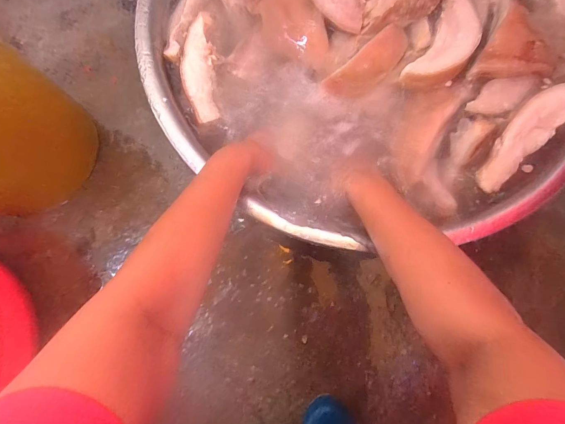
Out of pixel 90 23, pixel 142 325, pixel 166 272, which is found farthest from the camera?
pixel 90 23

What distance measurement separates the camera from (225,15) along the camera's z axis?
0.476 meters

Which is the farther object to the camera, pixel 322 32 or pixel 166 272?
pixel 322 32

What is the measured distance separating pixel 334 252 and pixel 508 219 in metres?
0.261

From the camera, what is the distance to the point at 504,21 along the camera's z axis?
0.409 m

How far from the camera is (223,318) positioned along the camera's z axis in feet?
1.775

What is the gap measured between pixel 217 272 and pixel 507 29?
0.570 m

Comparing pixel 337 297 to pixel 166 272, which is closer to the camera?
pixel 166 272

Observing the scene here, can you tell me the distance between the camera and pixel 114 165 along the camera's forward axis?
59.8 cm

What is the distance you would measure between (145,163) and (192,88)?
0.229 metres

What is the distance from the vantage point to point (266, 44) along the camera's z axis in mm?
455

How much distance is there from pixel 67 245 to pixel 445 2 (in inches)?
29.06

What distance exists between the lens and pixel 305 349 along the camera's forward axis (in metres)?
0.528

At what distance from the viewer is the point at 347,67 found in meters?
0.424

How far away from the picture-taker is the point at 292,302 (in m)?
0.542

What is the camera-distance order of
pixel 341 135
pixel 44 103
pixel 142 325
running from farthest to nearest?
pixel 44 103
pixel 341 135
pixel 142 325

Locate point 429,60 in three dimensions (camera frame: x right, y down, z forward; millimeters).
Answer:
(200, -206, 410)

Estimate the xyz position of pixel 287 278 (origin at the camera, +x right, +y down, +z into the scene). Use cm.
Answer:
(0.8, 11.7, 54.8)

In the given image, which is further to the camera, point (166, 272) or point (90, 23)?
point (90, 23)

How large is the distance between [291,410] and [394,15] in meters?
0.623

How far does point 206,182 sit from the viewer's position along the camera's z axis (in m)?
0.308

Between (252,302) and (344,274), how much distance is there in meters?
0.167

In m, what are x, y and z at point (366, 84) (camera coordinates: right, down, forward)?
(0.118, -0.178, 0.425)
